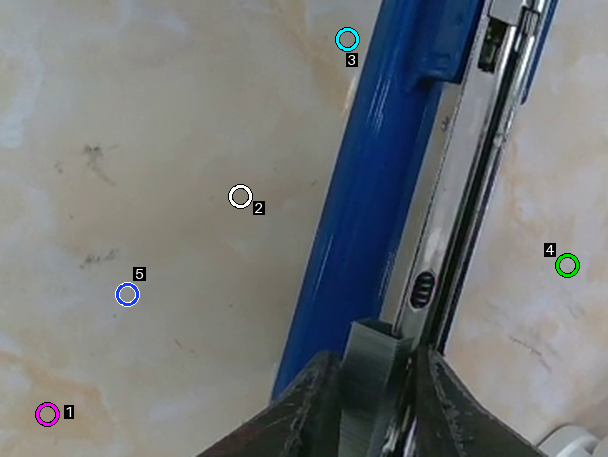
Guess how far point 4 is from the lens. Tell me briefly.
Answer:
Along the camera's viewing axis, point 4 is 192 millimetres out.
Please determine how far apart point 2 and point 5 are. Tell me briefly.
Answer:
Point 2 and point 5 are 35 millimetres apart.
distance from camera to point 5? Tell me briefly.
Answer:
In this image, the depth of point 5 is roughly 157 millimetres.
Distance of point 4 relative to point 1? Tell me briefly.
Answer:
Measured point to point, point 1 and point 4 are 148 millimetres apart.
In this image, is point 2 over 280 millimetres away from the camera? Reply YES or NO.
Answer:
NO.
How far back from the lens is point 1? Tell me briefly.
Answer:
Point 1 appears at a camera distance of 159 millimetres.
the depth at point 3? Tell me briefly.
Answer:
The camera sees point 3 at a depth of 155 millimetres.
